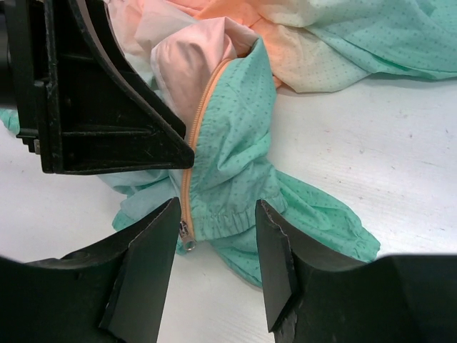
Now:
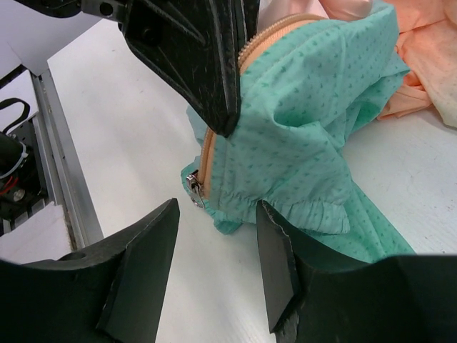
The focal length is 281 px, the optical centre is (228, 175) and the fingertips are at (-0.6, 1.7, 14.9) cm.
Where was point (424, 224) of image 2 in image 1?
[319, 168]
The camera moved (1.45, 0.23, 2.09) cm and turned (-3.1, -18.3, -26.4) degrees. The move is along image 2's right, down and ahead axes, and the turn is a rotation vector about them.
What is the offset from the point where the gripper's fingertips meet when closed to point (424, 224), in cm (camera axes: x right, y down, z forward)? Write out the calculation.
Match in image 1: (319, 168)
Lens distortion: small
With the camera's turn undone = (319, 168) rotated by (3.1, 18.3, 26.4) degrees = (426, 222)
Parallax in x = 426 − 424 = 2 px, too small to triangulate
Depth by eye ≈ 21.9 cm
Right of the camera ≈ 15.5 cm
Down from the camera ≈ 3.8 cm
Offset = (right, down, depth) − fingertips = (15.5, 3.8, 21.9) − (-0.6, 1.7, 14.9) = (16.1, 2.1, 7.0) cm
Would the fingertips close on that exact spot? no
